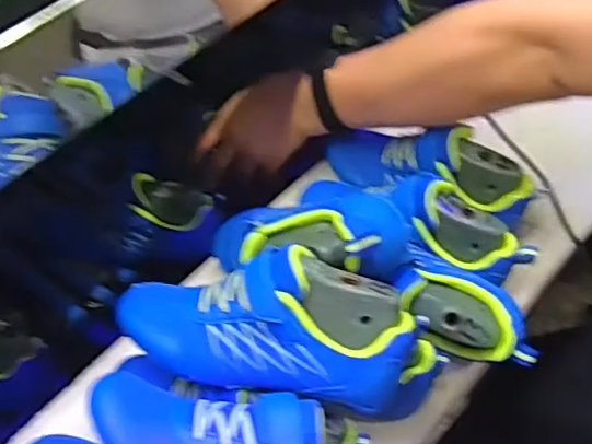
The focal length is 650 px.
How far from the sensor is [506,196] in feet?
2.053

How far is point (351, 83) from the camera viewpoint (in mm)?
617

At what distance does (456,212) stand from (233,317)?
0.235 meters

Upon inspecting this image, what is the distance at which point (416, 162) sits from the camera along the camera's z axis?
650mm

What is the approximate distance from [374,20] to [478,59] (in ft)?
1.395

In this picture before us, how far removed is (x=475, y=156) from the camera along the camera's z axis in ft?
2.060

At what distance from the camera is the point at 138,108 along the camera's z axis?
2.583ft

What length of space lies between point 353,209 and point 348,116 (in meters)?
0.160

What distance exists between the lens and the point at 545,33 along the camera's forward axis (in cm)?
52.3

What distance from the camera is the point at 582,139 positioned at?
30.10 inches

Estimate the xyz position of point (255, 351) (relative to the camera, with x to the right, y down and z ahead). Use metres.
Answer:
(-0.029, 0.089, 0.437)

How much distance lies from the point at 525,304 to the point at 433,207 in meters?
0.147

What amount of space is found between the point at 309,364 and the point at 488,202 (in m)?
0.284

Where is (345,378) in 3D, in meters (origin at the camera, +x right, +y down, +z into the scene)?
(0.031, 0.106, 0.431)

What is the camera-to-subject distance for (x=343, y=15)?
3.175ft

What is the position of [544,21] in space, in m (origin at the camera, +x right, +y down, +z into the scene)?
(0.179, -0.144, 0.522)

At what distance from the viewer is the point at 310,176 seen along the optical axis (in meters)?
0.723
